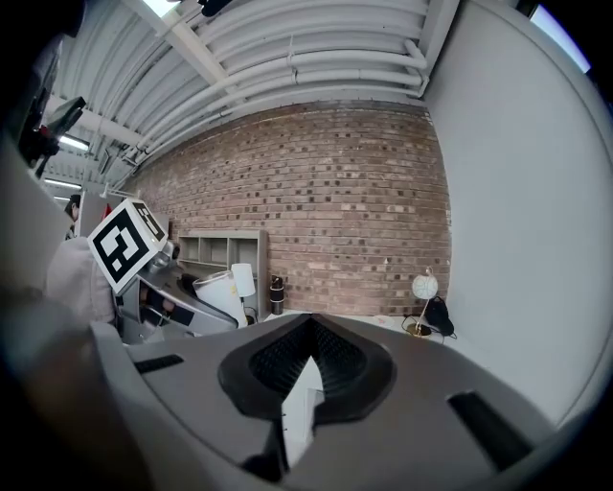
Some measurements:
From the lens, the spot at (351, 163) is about 36.6 inches away.
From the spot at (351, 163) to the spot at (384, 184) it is 10.7 inches.
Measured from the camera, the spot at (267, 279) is 40.6 inches away.
